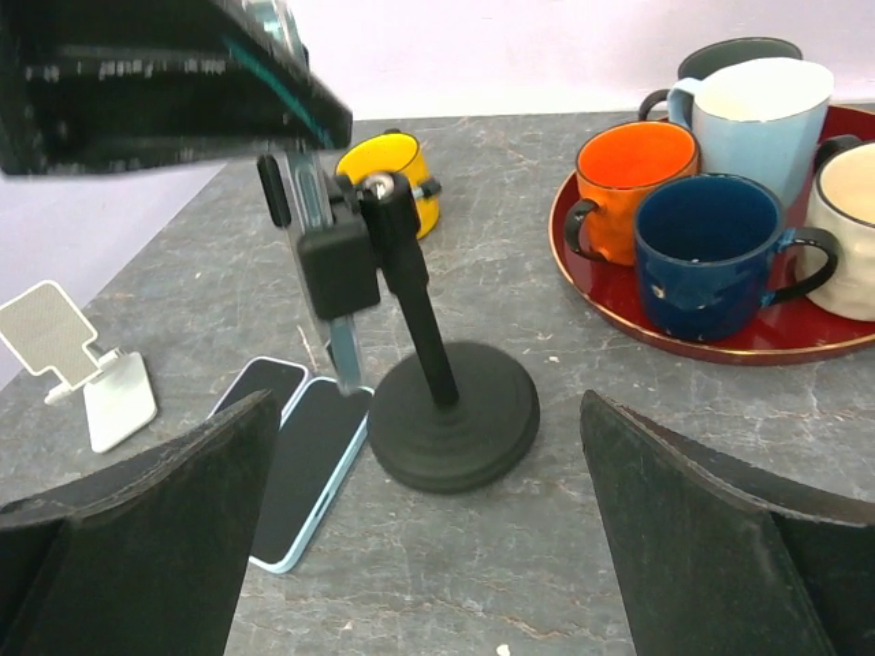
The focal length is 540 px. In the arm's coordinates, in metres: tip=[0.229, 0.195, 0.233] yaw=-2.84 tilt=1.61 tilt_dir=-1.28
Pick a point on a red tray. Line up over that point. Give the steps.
Red tray: pixel (795, 331)
Where the gripper would land: (548, 616)
Gap right in the image ≈ 0.195 m
Gap up in the image ≈ 0.159 m
Image right, in the arm's axes = (cos(yaw), sin(yaw)) = (cos(-2.84), sin(-2.84)) = (-0.955, -0.297)
Image up, in the arm's axes = (-sin(yaw), cos(yaw)) = (0.297, -0.955)
Move = gap right × image right + gap up × image up = 0.195 × (-0.955, -0.297) + 0.159 × (0.297, -0.955) = (-0.139, -0.210) m
Goal = tip + move = (0.229, 0.195) + (-0.139, -0.210) = (0.090, -0.015) m
Length of the move = √((-0.139)² + (-0.210)²) = 0.252 m
Lined up already (within 0.02 m)? 0.252 ≥ 0.02, so no
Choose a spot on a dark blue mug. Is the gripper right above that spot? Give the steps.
Dark blue mug: pixel (708, 231)
Where the gripper would land: (548, 616)
Gap right in the image ≈ 0.160 m
Gap up in the image ≈ 0.230 m
Image right, in the arm's axes = (cos(yaw), sin(yaw)) = (cos(-2.84), sin(-2.84)) = (-0.955, -0.297)
Image up, in the arm's axes = (-sin(yaw), cos(yaw)) = (0.297, -0.955)
Move = gap right × image right + gap up × image up = 0.160 × (-0.955, -0.297) + 0.230 × (0.297, -0.955) = (-0.084, -0.267) m
Goal = tip + move = (0.229, 0.195) + (-0.084, -0.267) = (0.145, -0.072) m
Length of the move = √((-0.084)² + (-0.267)²) = 0.280 m
Lined up (within 0.02 m)? 0.280 ≥ 0.02, so no
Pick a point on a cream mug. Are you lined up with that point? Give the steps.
Cream mug: pixel (842, 190)
Where the gripper would land: (548, 616)
Gap right in the image ≈ 0.226 m
Gap up in the image ≈ 0.198 m
Image right, in the arm's axes = (cos(yaw), sin(yaw)) = (cos(-2.84), sin(-2.84)) = (-0.955, -0.297)
Image up, in the arm's axes = (-sin(yaw), cos(yaw)) = (0.297, -0.955)
Move = gap right × image right + gap up × image up = 0.226 × (-0.955, -0.297) + 0.198 × (0.297, -0.955) = (-0.157, -0.256) m
Goal = tip + move = (0.229, 0.195) + (-0.157, -0.256) = (0.072, -0.061) m
Length of the move = √((-0.157)² + (-0.256)²) = 0.300 m
Lined up (within 0.02 m)? 0.300 ≥ 0.02, so no
